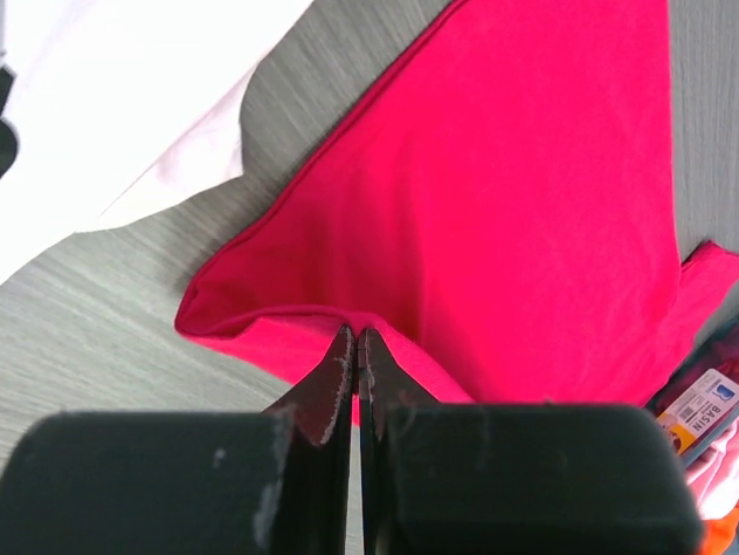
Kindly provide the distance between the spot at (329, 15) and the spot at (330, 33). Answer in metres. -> Approximately 0.006m.
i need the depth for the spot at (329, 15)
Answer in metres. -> Approximately 0.180m.
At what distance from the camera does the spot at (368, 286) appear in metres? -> Approximately 0.258m.
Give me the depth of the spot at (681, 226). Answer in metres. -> Approximately 0.416m.
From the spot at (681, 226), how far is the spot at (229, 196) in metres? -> Approximately 0.409m.
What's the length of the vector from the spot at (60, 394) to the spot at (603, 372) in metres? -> Approximately 0.494m.
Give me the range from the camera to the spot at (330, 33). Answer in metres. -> Approximately 0.184m.
